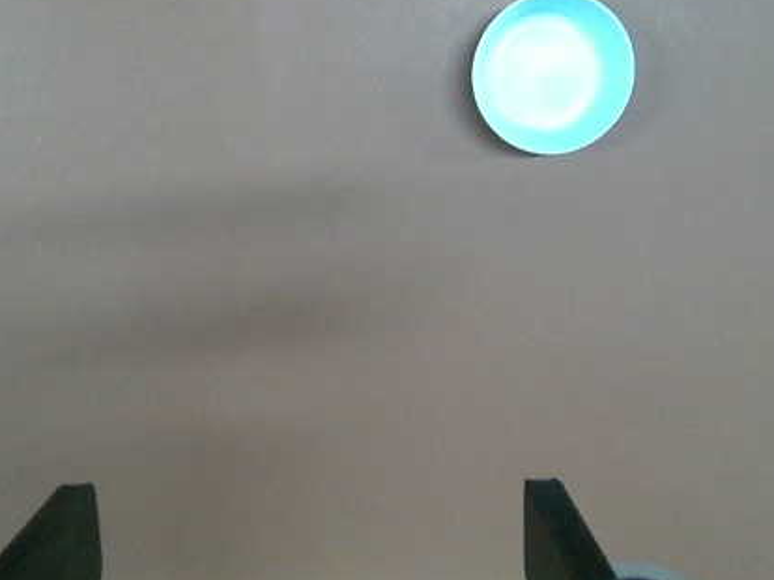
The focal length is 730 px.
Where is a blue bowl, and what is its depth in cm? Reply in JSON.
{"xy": [552, 66], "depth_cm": 56.9}
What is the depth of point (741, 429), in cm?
62.7
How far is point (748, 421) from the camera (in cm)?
62.6
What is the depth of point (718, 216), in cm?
59.2
